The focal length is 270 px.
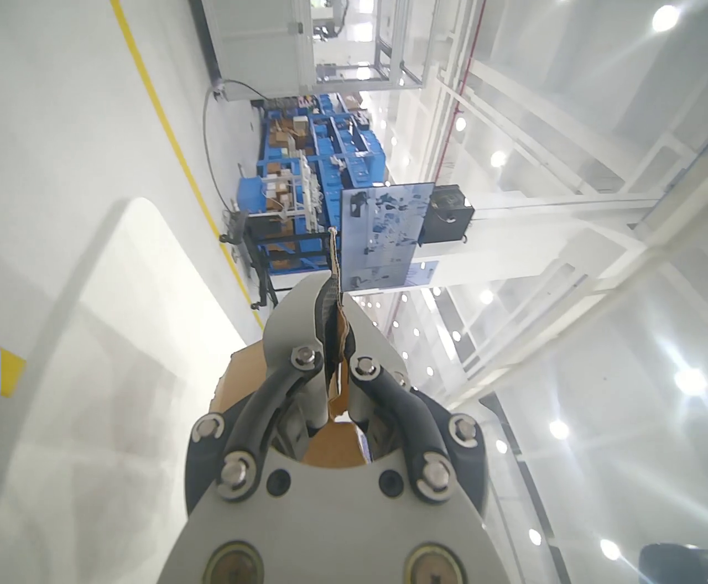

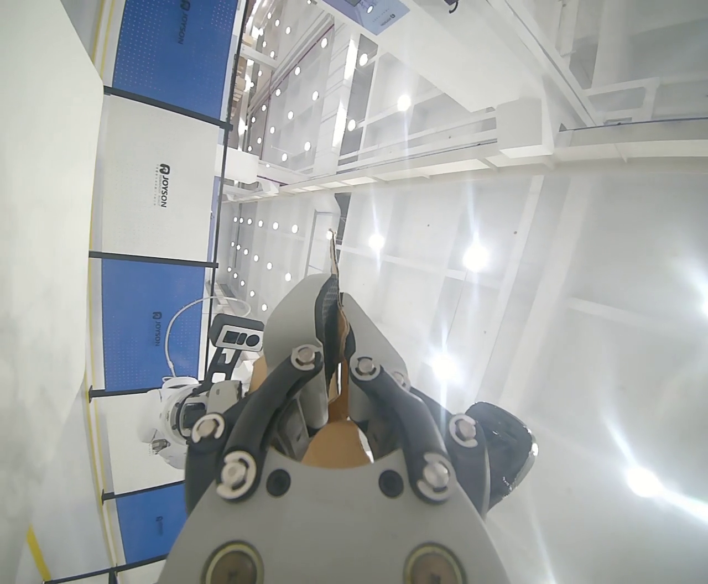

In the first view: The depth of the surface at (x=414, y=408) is 0.07 m.
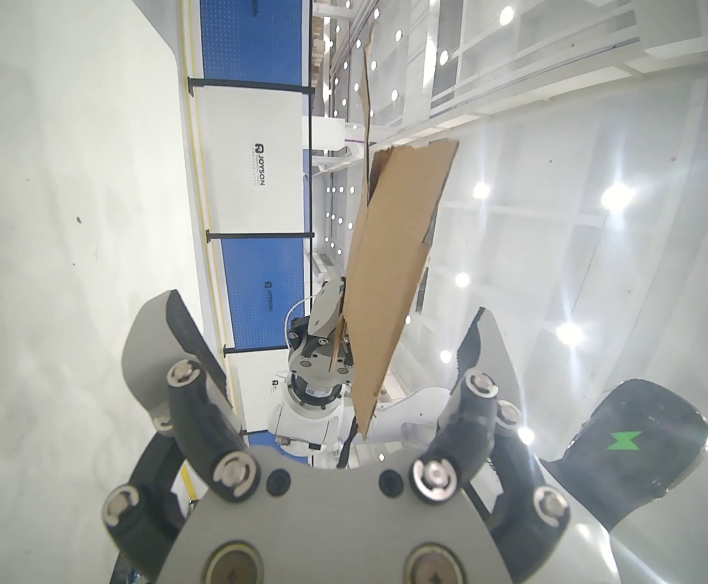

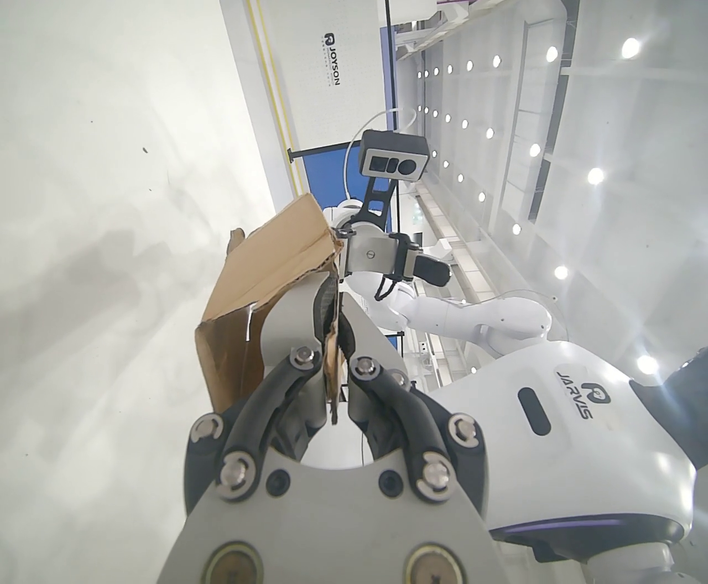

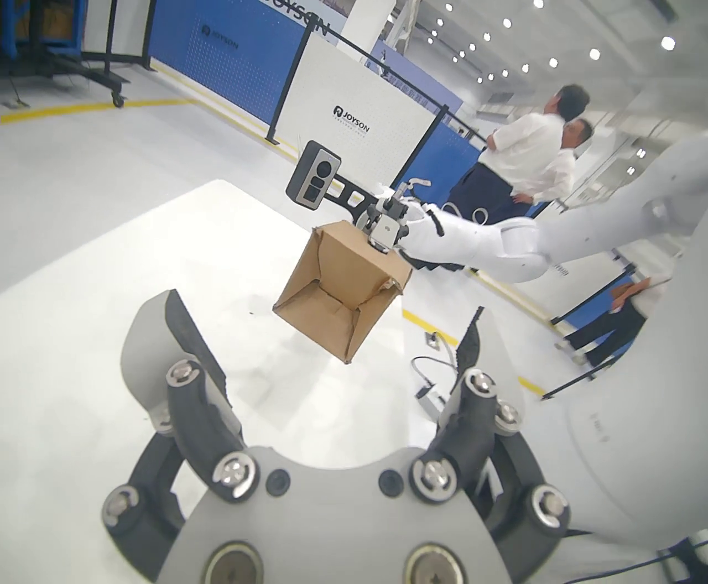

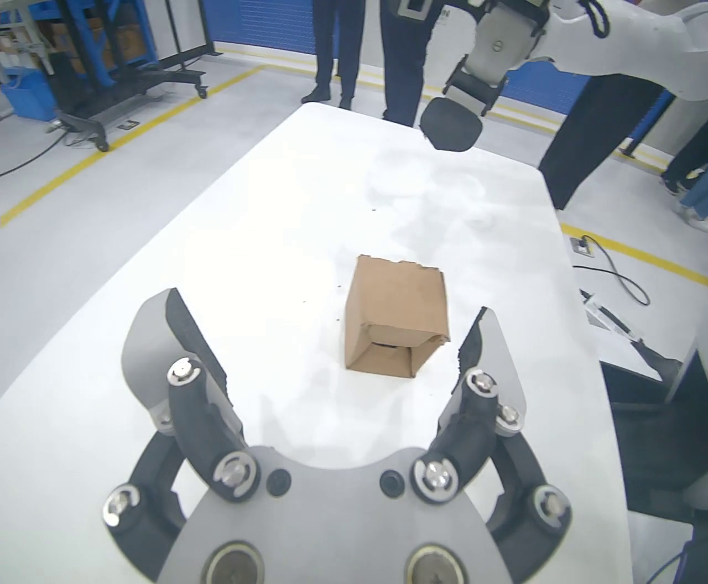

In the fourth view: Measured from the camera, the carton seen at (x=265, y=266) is 0.13 m away.
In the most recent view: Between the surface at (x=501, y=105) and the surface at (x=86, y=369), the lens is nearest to the surface at (x=86, y=369).
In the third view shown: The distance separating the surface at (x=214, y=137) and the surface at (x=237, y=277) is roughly 1.45 m.
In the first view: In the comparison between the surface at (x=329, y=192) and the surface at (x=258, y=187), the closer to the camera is the surface at (x=258, y=187).
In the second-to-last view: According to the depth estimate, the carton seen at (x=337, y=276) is 0.21 m from the camera.
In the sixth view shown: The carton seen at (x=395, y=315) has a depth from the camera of 0.21 m.
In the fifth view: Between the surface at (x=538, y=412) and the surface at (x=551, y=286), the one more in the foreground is the surface at (x=538, y=412).
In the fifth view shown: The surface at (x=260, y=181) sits 2.14 m from the camera.
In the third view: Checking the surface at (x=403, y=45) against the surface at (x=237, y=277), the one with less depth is the surface at (x=237, y=277).
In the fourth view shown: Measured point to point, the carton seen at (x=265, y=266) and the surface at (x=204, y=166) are 0.36 m apart.
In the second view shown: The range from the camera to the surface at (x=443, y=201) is 4.78 m.
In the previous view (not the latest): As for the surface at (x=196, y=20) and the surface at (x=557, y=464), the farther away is the surface at (x=196, y=20).
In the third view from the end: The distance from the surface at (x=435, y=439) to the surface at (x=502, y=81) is 7.22 m.
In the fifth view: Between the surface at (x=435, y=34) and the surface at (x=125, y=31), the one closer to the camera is the surface at (x=125, y=31).
